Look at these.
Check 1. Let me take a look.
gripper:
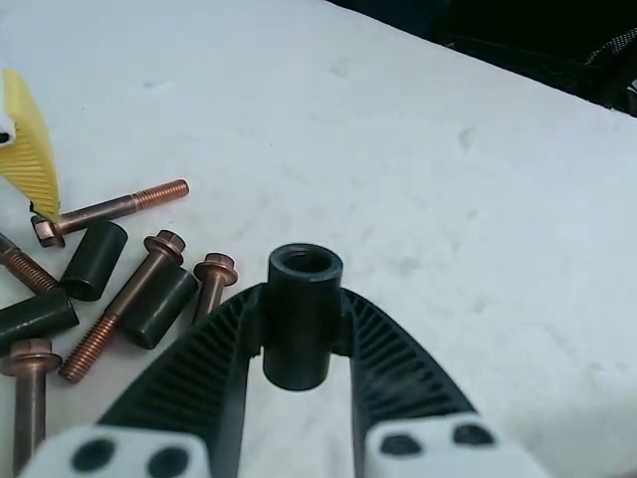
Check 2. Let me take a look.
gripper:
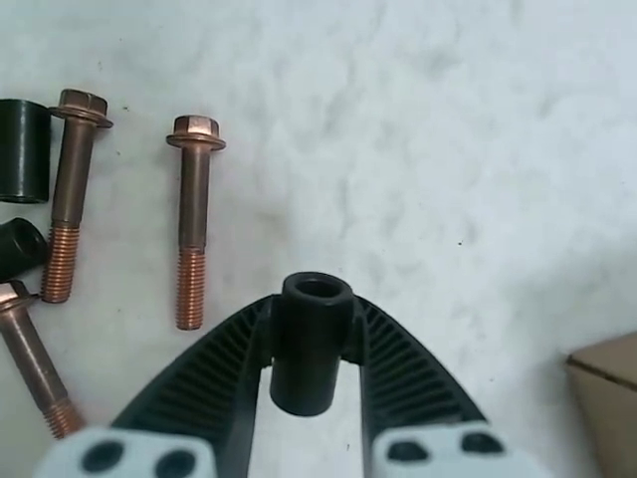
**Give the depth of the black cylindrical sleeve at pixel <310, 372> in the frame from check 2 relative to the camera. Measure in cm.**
Approx. 12.1 cm

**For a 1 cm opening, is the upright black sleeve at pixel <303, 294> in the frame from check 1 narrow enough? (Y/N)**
N

